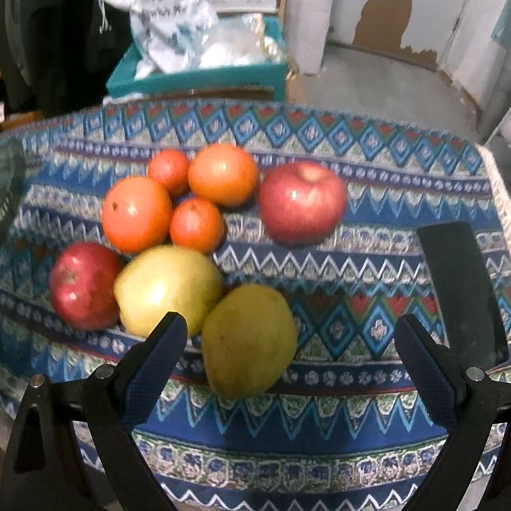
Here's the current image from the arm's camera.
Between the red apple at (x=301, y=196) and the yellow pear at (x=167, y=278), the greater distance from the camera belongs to the red apple.
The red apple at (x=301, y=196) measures 6.8 centimetres across.
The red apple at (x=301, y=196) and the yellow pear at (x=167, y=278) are 10.9 centimetres apart.
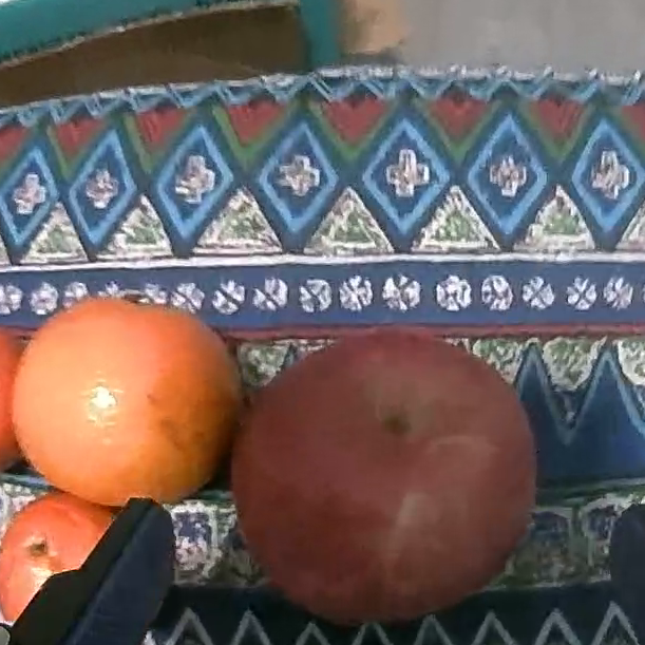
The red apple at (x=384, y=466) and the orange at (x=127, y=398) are 6.2 centimetres apart.
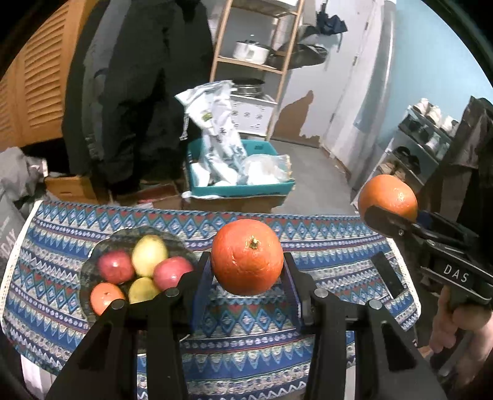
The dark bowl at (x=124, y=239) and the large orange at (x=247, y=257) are 32.3 centimetres apart.
